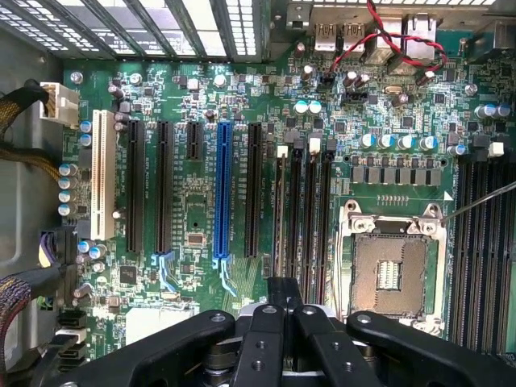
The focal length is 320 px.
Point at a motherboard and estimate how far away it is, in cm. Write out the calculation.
Location: (215, 179)
Edges: (60, 206), (458, 184)
Size in the image = sqrt((458 - 60)^2 + (206 - 184)^2) = 399 px
Real size: about 27.3 cm
Depth = focal length * real size / size in the image = 320 * 27.3 / 399 = 21.9 cm
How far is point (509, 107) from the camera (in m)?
0.207
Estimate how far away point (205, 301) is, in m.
0.224
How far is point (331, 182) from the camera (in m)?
0.218
